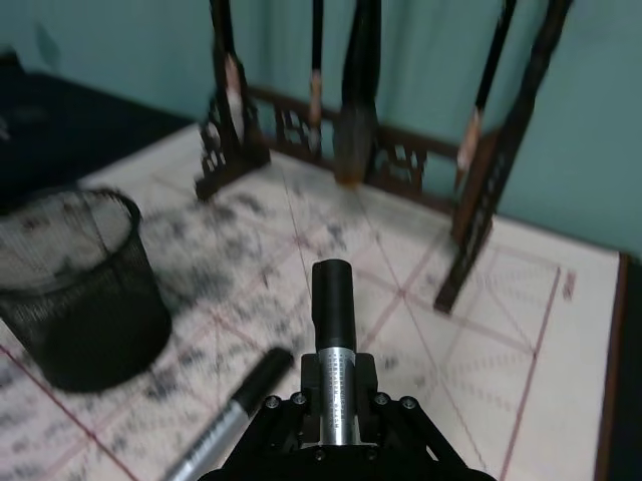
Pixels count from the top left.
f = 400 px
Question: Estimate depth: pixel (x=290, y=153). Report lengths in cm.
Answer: Roughly 35.5 centimeters.

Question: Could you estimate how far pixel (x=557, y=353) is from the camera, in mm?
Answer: Maybe 260 millimeters.

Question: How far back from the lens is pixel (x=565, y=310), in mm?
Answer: About 288 millimeters from the camera.

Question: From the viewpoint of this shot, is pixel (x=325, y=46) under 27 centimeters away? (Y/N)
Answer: N

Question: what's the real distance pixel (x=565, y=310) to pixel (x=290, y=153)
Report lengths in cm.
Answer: roughly 25.3 centimeters

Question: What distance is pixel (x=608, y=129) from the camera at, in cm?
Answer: Approximately 30.6 centimeters.

